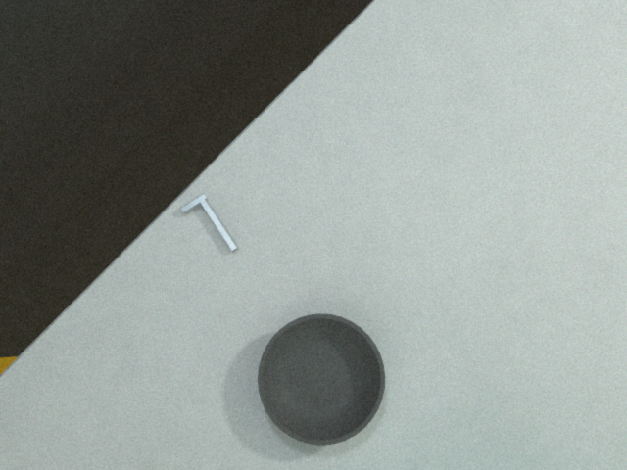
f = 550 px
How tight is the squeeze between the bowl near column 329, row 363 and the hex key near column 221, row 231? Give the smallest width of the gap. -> 0.066 meters
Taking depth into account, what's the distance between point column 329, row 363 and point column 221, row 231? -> 0.119 meters
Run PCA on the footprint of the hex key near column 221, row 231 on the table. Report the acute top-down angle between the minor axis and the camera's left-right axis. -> 34 deg
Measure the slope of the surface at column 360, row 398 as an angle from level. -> 42 deg
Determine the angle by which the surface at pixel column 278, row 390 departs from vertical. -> 47 deg
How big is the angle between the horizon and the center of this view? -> 80 deg
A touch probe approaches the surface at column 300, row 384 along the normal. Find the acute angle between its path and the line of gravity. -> 0 deg
